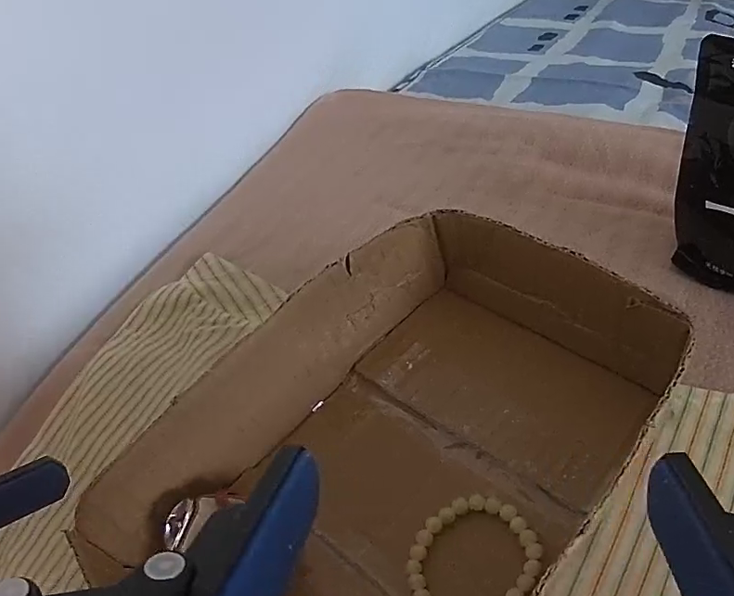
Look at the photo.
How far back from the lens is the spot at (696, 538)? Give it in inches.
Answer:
The depth is 3.1 inches.
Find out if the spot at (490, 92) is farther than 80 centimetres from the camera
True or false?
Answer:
False.
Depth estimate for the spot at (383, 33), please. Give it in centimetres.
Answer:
It's 64.8 centimetres away.
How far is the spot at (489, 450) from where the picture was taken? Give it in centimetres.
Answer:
The depth is 26.2 centimetres.
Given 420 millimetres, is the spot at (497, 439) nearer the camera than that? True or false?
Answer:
True.
